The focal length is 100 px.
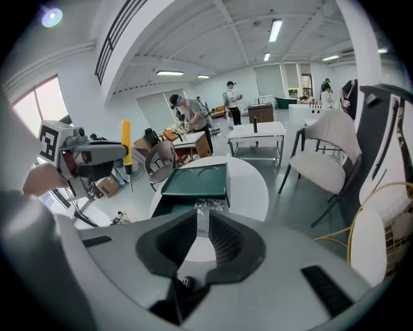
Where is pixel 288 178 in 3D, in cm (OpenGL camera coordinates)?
(99.3, -18.9, -94.6)

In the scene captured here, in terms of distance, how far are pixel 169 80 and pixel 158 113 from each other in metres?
1.743

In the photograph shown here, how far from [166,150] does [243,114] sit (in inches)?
189.58

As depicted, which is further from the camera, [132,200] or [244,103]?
[244,103]

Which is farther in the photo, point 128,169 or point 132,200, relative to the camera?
point 132,200

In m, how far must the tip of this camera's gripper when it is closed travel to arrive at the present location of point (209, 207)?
0.216

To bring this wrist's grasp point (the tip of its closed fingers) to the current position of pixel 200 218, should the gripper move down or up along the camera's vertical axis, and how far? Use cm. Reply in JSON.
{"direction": "down", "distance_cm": 13.1}

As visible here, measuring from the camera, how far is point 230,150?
8.006ft

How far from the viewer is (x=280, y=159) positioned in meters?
1.091

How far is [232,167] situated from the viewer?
18.06 inches

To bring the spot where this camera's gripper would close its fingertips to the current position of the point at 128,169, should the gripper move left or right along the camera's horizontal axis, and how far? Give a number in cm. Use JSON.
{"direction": "left", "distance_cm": 17.4}

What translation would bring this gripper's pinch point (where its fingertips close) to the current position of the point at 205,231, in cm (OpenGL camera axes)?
(0.9, -15.3, -14.9)

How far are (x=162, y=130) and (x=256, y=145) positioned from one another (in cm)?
443.7

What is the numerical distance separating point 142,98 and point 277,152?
197.96 inches

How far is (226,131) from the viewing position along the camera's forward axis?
11.646ft

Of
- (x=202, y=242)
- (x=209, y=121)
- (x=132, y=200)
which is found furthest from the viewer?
(x=209, y=121)

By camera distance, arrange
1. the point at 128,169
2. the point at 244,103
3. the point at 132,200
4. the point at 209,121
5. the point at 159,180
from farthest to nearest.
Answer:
the point at 244,103, the point at 209,121, the point at 132,200, the point at 159,180, the point at 128,169

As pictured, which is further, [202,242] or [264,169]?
[264,169]

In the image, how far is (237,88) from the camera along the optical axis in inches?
181.75

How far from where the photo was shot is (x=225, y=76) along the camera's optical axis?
4348mm

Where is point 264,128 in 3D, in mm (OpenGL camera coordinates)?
(763, 444, -1100)

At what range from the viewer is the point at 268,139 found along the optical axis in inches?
40.11

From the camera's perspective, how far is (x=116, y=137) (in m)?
2.666

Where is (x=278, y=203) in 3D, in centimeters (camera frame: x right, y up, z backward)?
(73.1, -40.2, -79.2)

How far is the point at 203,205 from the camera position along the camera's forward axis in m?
0.306

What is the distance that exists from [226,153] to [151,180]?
175.6 centimetres

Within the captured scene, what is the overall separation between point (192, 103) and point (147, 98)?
3393 millimetres
